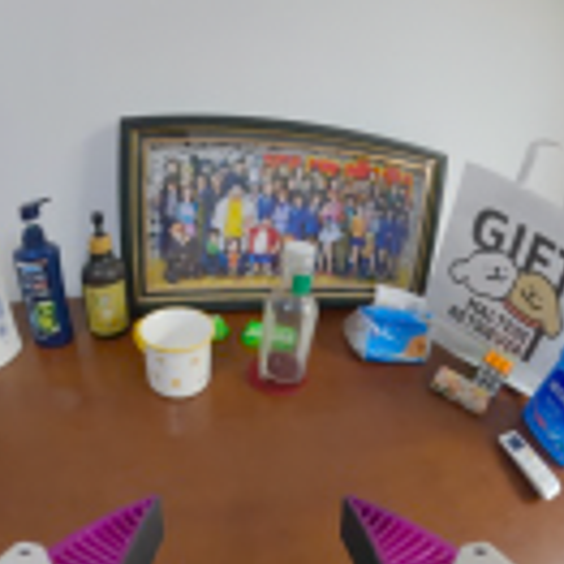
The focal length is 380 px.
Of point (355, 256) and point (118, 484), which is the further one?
point (355, 256)

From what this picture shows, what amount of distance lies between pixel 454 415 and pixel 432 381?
0.067 metres

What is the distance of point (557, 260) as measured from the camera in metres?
0.494

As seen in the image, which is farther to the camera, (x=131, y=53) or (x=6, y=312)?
(x=131, y=53)

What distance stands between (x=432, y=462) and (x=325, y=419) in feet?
0.522

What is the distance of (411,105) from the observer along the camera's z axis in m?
0.677

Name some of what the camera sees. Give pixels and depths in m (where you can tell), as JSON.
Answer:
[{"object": "dark bottle", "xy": [45, 286], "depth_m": 0.470}, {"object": "gift bag", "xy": [514, 282], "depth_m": 0.558}, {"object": "cup", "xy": [178, 350], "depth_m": 0.426}, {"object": "green bottle", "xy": [105, 277], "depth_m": 0.514}, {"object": "wall", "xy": [247, 10]}, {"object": "table", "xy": [247, 527], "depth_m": 0.317}]

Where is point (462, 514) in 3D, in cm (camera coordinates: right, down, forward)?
(22.8, 26.5, 35.2)

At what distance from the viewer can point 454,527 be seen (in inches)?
13.19

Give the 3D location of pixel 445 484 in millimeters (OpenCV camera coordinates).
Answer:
(214, 242, 392)

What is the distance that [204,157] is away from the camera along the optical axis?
1.946 ft

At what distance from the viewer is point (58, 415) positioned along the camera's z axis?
0.402 meters

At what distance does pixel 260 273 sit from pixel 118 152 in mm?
323

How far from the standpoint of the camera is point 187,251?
628 millimetres

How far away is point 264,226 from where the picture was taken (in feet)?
2.134

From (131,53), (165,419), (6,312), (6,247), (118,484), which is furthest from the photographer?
(6,247)

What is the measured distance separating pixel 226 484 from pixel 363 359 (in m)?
0.326

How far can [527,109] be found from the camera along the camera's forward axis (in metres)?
0.722
